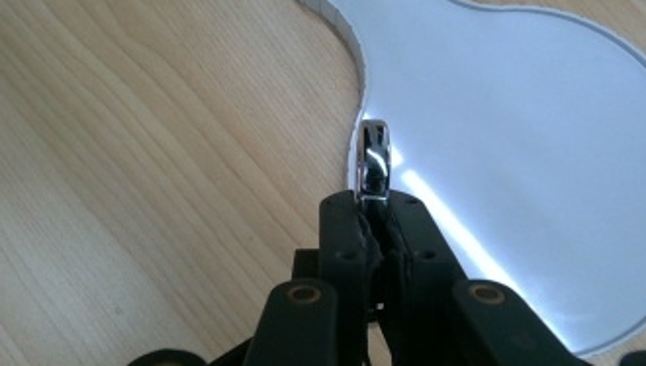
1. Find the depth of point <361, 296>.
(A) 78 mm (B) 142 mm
A
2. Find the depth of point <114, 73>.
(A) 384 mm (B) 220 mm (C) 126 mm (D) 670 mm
B
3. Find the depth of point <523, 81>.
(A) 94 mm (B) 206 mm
B
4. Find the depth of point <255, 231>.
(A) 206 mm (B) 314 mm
A
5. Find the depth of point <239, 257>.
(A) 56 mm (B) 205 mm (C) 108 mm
B
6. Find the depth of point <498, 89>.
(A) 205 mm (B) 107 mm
A
